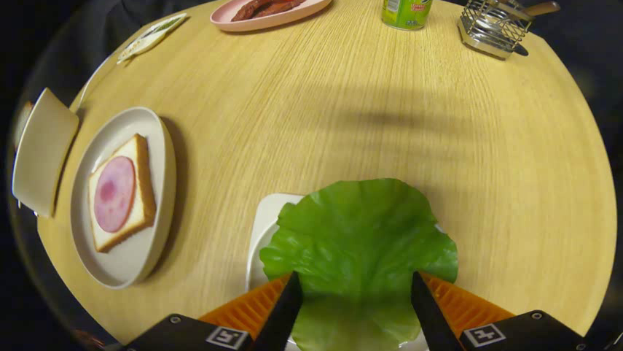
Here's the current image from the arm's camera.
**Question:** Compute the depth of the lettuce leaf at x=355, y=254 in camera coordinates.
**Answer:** 13.1 cm.

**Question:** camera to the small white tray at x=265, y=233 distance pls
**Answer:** 15.7 cm.

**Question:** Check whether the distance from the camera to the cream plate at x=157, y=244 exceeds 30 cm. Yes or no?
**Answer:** No.

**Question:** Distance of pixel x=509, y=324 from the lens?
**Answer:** 5.0 cm.

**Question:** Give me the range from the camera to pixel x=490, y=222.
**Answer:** 14.2 cm.

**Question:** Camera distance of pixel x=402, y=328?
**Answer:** 10.8 cm.

